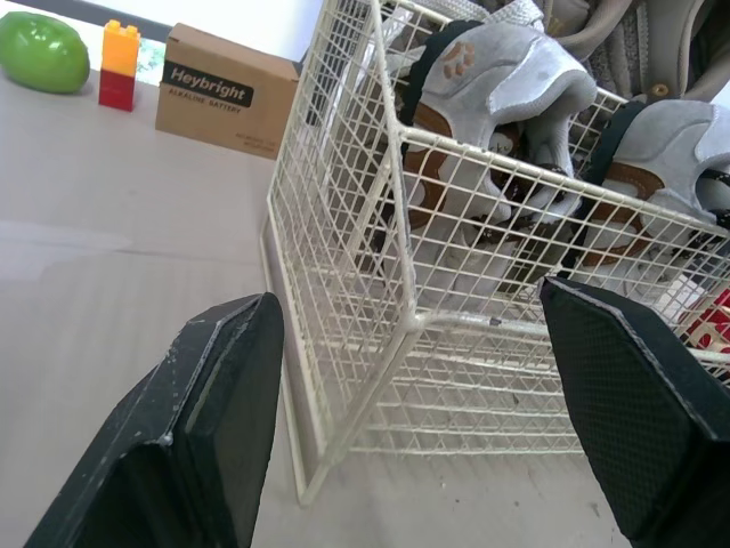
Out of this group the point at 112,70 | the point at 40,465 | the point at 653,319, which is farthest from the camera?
the point at 112,70

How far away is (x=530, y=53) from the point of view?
17.3 cm

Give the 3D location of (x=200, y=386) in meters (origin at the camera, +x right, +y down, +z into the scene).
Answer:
(-0.023, 0.015, 0.061)

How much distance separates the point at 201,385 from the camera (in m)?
0.061

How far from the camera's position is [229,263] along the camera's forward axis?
30.4 cm

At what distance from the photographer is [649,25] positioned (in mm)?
246

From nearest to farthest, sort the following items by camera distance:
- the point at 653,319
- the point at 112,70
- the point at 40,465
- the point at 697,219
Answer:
the point at 653,319 → the point at 40,465 → the point at 697,219 → the point at 112,70

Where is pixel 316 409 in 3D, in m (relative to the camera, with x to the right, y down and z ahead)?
(-0.023, 0.061, 0.203)

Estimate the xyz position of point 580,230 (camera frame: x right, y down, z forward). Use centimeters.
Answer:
(11.1, -2.3, 23.7)

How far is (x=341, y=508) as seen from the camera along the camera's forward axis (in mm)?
188

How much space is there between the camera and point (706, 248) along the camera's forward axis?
258mm

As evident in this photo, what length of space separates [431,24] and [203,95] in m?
0.280

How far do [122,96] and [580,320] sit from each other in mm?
488

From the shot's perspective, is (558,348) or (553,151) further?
(553,151)

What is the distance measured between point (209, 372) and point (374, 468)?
0.168m

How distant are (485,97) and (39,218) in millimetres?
264

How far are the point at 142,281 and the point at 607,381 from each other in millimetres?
252

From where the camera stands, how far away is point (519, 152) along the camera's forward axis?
0.706 feet

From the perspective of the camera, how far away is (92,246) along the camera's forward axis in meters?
0.267

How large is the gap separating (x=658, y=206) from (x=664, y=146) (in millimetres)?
30

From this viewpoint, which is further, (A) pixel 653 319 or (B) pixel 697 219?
(B) pixel 697 219

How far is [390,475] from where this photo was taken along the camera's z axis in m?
0.211

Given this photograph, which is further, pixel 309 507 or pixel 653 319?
pixel 309 507
